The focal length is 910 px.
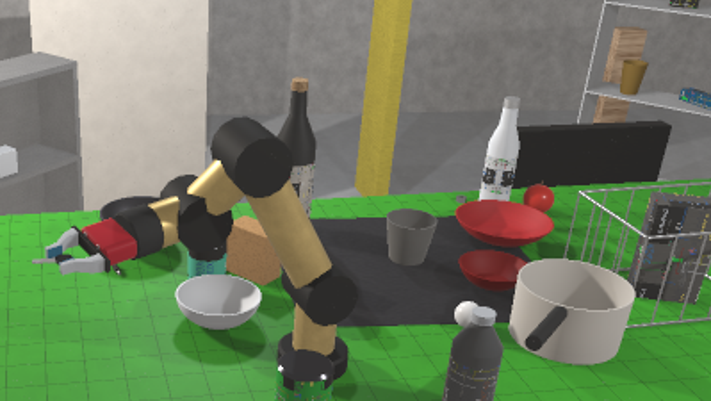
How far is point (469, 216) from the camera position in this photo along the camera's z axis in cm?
189.6

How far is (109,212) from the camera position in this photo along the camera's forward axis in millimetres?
1698

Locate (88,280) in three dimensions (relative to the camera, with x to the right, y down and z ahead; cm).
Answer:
(-46.2, 13.7, 154.2)

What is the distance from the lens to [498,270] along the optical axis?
170.7 cm

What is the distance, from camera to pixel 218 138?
1.19 m

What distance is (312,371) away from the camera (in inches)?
45.61

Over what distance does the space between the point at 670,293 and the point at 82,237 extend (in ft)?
3.38

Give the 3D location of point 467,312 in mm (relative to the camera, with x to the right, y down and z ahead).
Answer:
(175, 179, 1498)

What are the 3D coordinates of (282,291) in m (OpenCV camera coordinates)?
(-0.125, 0.156, 1.576)

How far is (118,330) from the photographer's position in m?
1.40

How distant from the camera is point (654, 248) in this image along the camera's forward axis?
1644mm

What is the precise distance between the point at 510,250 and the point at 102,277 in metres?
0.77

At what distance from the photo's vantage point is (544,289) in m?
1.58

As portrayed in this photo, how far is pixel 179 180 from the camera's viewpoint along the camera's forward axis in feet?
4.09
